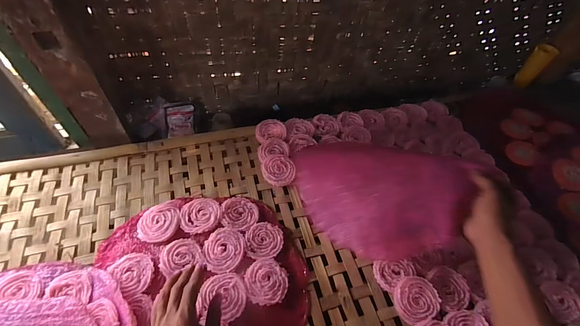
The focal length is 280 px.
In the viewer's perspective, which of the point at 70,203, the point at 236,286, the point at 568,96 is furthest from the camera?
the point at 568,96

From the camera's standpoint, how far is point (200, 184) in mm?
598

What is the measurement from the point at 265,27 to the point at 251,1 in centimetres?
6.9

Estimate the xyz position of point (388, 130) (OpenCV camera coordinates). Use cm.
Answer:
(25.5, -8.3, 72.2)

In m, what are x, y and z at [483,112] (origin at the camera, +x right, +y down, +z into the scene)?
(0.547, -0.144, 0.791)

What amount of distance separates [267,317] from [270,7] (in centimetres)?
63.4

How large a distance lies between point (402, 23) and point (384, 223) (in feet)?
1.835

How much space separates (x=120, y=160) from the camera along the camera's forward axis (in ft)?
1.999

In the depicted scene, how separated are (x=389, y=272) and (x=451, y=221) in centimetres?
14.4

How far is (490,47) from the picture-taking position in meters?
0.903

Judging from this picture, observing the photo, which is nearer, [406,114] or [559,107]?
[406,114]

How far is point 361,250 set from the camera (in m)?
0.485

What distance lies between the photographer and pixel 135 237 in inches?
20.17

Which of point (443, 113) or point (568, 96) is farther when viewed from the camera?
point (568, 96)

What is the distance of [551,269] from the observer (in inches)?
20.57

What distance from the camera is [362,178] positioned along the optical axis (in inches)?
20.35

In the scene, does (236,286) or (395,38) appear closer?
(236,286)

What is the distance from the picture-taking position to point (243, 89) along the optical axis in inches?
31.63

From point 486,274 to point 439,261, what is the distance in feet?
0.379

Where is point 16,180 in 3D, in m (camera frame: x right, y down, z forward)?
(-0.546, 0.035, 0.558)

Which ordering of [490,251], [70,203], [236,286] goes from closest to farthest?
[490,251] < [236,286] < [70,203]

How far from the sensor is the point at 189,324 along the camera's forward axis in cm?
35.3

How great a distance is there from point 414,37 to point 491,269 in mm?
639
